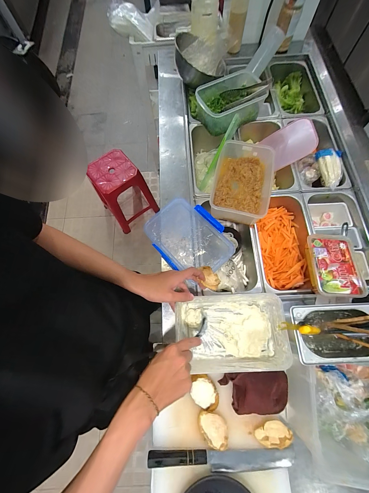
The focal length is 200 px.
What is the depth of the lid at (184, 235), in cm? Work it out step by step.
Opposite edges: (163, 207), (215, 272)
Real span across the view ≈ 25.1 cm
Span in pixels = √((215 − 163)² + (272 − 207)²) = 83 px
Depth = focal length × real span / span in pixels = 200 × 25.1 / 83 = 60.5 cm
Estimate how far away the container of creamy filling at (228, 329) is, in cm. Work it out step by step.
Opposite edges: (175, 332), (287, 332)
Real span across the view ≈ 27.8 cm
Span in pixels = 287 − 175 = 112 px
Depth = focal length × real span / span in pixels = 200 × 27.8 / 112 = 49.6 cm
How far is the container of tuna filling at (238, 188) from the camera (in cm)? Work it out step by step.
Opposite edges: (250, 143), (235, 222)
Real span across the view ≈ 25.6 cm
Span in pixels = √((250 − 235)² + (222 − 143)²) = 80 px
Depth = focal length × real span / span in pixels = 200 × 25.6 / 80 = 64.0 cm
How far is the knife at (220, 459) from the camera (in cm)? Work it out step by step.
Opposite edges: (147, 462), (293, 459)
Real span across the view ≈ 32.6 cm
Span in pixels = √((293 − 147)² + (462 − 459)²) = 146 px
Depth = focal length × real span / span in pixels = 200 × 32.6 / 146 = 44.7 cm
